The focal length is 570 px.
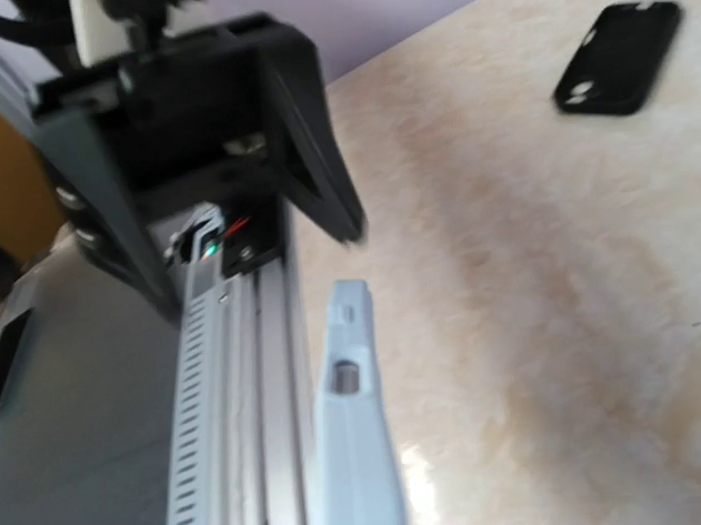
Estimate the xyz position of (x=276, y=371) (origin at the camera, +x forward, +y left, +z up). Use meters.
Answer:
(0.423, 0.056, -0.082)

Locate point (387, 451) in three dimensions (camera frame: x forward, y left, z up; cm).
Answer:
(7.9, -0.5, -2.7)

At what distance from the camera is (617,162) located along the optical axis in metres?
0.38

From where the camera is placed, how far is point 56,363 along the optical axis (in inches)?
23.98

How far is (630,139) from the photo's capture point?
1.255ft

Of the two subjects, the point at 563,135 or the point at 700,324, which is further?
the point at 563,135

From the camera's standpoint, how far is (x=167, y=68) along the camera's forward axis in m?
0.19

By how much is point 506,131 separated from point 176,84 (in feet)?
1.09

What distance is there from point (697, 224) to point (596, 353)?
0.10 m

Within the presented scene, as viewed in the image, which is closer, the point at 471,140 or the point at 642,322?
the point at 642,322

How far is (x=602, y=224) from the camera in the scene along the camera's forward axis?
351 mm

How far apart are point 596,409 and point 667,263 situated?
100 mm

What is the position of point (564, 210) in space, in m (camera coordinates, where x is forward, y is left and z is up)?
(0.375, -0.147, 0.036)

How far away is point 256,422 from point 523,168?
27.6cm

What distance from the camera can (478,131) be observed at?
47.8 centimetres

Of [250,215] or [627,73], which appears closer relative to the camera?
[627,73]

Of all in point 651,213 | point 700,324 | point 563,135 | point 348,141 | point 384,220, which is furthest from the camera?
point 348,141

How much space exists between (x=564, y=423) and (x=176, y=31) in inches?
10.56

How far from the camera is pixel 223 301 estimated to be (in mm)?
509

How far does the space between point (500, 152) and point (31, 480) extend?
533mm

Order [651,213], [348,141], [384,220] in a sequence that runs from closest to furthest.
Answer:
1. [651,213]
2. [384,220]
3. [348,141]

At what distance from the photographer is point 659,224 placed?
12.91 inches

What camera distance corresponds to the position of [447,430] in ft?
1.05
